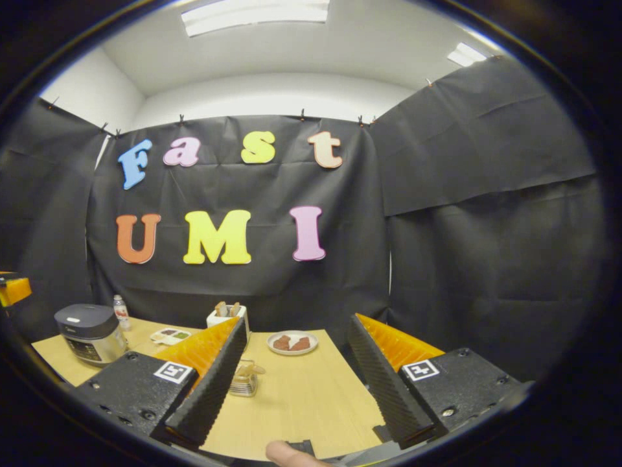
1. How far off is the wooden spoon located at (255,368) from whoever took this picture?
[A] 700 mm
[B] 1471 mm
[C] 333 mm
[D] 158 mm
[C] 333 mm
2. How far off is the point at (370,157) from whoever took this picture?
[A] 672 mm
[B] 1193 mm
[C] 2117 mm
[B] 1193 mm
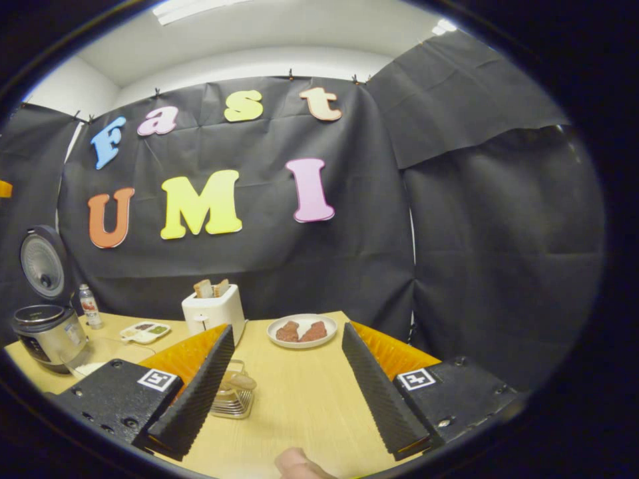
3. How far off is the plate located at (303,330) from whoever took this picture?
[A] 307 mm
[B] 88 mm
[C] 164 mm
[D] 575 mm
[D] 575 mm
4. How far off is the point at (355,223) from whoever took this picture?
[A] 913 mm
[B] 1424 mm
[A] 913 mm
